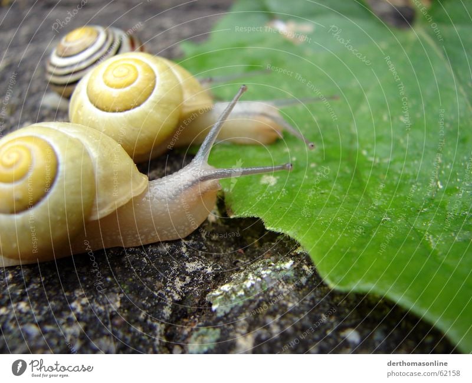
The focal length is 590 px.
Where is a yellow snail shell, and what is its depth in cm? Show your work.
Position in the image: (137, 101)
Endpoints: (69, 105), (210, 98)
Span in pixels = √((210 − 69)² + (105 − 98)²) = 141 px
True span ≈ 2.2 cm
Distance from the camera = focal length × true span ÷ span in pixels = 590 × 2.2 ÷ 141 = 9.2 cm
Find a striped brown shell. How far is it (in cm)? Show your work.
Position in the image: (85, 53)
Endpoints: (47, 76), (125, 32)
Span in pixels = √((125 − 47)² + (76 − 32)²) = 90 px
True span ≈ 1.6 cm
Distance from the camera = focal length × true span ÷ span in pixels = 590 × 1.6 ÷ 90 = 10.5 cm
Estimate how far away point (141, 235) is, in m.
0.086
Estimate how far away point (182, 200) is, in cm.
8.8
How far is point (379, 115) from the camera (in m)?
0.105
